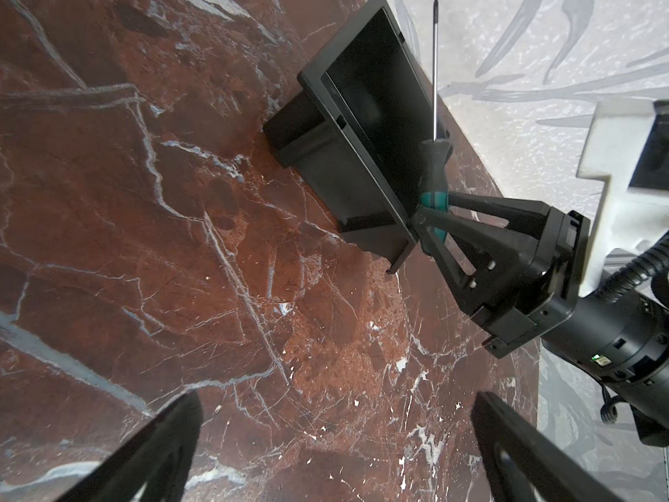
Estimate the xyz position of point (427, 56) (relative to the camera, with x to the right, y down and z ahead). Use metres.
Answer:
(0.139, -0.274, 0.421)

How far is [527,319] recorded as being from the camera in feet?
0.530

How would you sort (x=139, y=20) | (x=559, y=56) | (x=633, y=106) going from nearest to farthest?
(x=633, y=106), (x=139, y=20), (x=559, y=56)

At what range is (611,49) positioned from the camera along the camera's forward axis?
355 mm

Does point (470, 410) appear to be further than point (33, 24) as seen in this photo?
Yes

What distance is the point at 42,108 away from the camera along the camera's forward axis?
14.6cm

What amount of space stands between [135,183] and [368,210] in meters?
0.163

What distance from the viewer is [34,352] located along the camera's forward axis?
0.457 feet

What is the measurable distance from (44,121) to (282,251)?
0.501 feet

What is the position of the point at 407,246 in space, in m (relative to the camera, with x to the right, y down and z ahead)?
(0.064, -0.004, 0.245)

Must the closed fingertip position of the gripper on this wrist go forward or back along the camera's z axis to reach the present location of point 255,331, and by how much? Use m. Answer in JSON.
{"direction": "forward", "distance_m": 0.121}

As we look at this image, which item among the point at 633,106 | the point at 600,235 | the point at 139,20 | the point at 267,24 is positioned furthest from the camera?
the point at 267,24

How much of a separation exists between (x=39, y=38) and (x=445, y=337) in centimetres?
45.5

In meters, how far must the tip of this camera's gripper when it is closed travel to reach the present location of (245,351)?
0.134

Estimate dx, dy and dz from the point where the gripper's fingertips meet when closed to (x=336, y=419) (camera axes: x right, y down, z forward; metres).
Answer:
(0.002, 0.095, 0.167)

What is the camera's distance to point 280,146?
224 mm

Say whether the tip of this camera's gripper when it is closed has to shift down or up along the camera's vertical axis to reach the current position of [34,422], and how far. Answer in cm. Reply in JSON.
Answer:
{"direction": "down", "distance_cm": 2.7}

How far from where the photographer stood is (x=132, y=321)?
166 millimetres

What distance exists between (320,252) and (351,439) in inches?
6.75

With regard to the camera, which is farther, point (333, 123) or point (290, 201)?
point (290, 201)

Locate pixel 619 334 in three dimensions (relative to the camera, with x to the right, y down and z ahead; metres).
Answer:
(0.162, 0.044, 0.159)

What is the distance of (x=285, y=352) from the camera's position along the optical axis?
23.1 centimetres

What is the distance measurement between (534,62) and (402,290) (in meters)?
0.356

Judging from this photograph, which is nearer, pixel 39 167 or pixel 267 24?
pixel 39 167

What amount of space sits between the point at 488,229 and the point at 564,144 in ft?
1.525

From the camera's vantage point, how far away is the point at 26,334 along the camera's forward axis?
0.138 meters

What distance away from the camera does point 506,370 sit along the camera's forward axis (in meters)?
0.546
